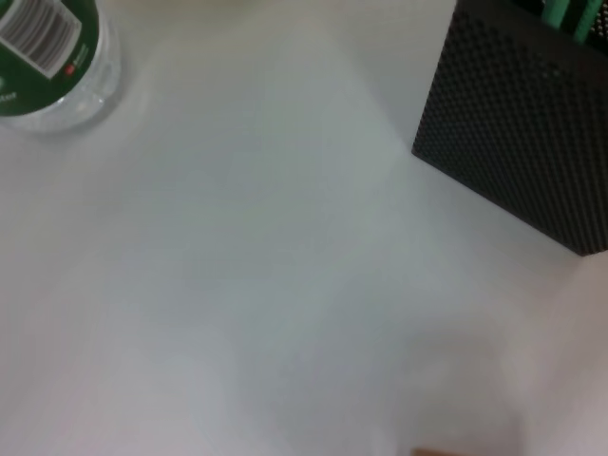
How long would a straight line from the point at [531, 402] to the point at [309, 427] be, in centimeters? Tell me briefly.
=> The Euclidean distance from the point at [531, 402] to the point at [309, 427] measures 7.5 centimeters.
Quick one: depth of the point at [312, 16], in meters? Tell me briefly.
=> From where the picture was taken, the point at [312, 16] is about 0.220 meters away.
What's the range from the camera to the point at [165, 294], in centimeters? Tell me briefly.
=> The z-distance from the camera to the point at [165, 294] is 21.0 centimeters.
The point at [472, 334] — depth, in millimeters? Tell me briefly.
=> In this image, the depth of the point at [472, 334] is roughly 198 millimeters.
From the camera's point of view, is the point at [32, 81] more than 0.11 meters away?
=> Yes
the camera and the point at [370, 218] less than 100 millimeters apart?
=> No
